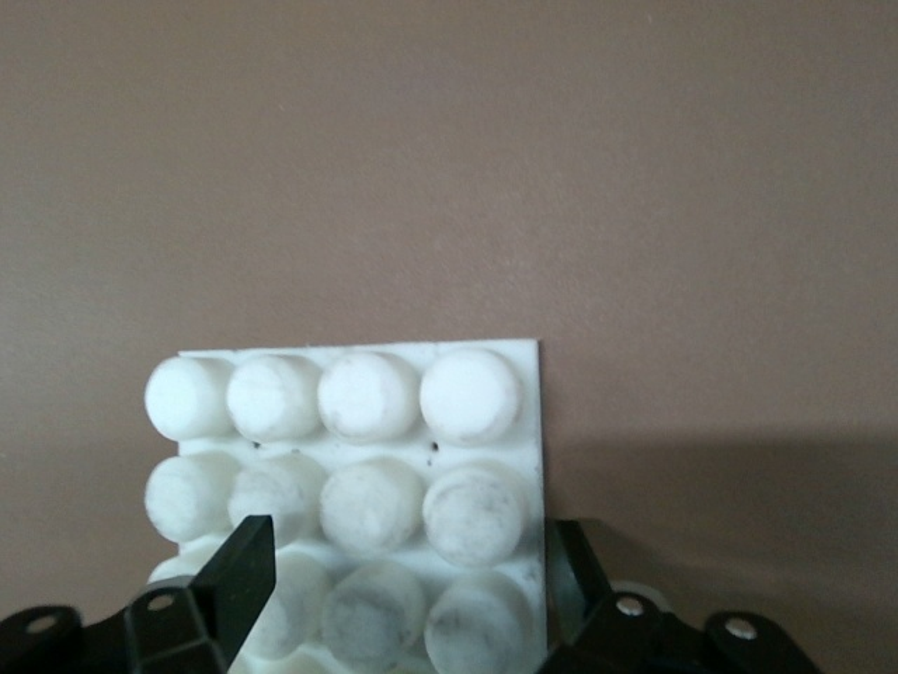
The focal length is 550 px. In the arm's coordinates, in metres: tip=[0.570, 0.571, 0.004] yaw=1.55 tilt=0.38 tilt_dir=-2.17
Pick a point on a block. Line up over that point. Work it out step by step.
Block: at (390, 457)
Going straight down, the gripper lands at: (416, 536)
Gap right in the picture ≈ -0.006 m
Gap up in the picture ≈ 0.024 m
Picture right, in the arm's axes = (cos(yaw), sin(yaw)) = (cos(1.55), sin(1.55)) = (0.021, 1.000)
Picture up, in the arm's axes = (-sin(yaw), cos(yaw)) = (-1.000, 0.021)
Move = gap right × picture right + gap up × picture up = -0.006 × (0.021, 1.000) + 0.024 × (-1.000, 0.021) = (-0.024, -0.005) m
Target = tip + move = (0.570, 0.571) + (-0.024, -0.005) = (0.546, 0.566) m
Distance to move = √((-0.024)² + (-0.005)²) = 0.025 m
Lined up to begin with (within 0.02 m)? 0.025 ≥ 0.02, so no
